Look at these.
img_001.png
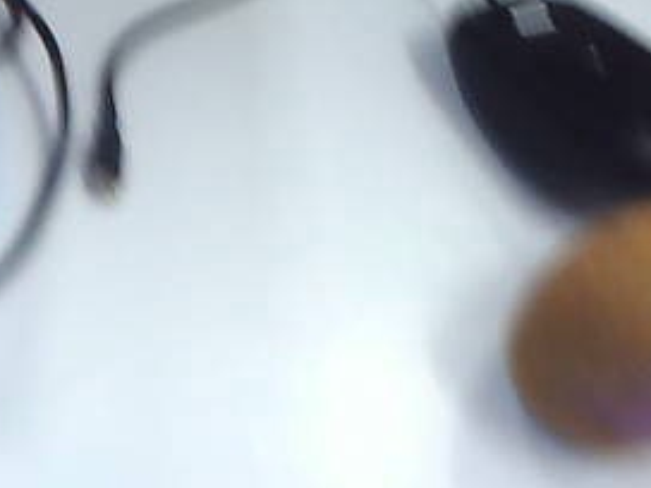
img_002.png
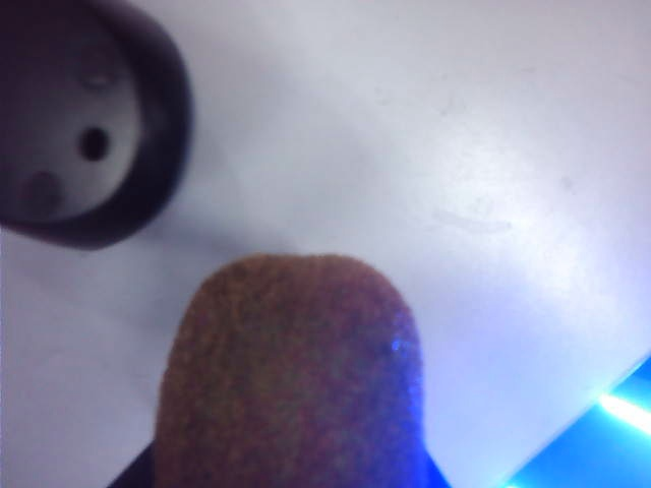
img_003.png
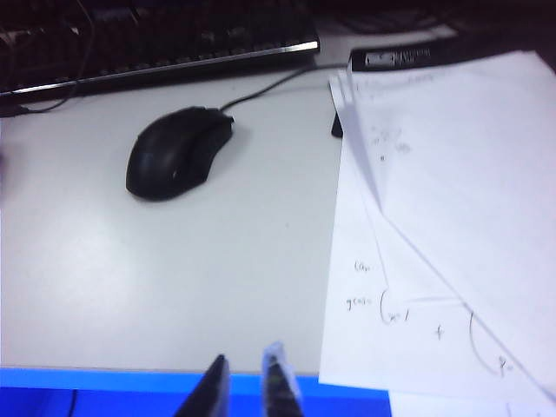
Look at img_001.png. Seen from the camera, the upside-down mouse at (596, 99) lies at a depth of 354 millimetres.
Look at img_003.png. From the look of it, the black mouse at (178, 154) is 311 millimetres from the camera.
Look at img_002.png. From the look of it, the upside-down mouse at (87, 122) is 84 millimetres from the camera.
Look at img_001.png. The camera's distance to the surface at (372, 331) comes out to 319 millimetres.
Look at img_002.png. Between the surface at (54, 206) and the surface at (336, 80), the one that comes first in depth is the surface at (54, 206).
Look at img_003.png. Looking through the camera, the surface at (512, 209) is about 275 millimetres away.
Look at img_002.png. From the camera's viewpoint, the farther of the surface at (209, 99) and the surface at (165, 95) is the surface at (209, 99).
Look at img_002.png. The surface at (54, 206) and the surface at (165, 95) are 29 millimetres apart.
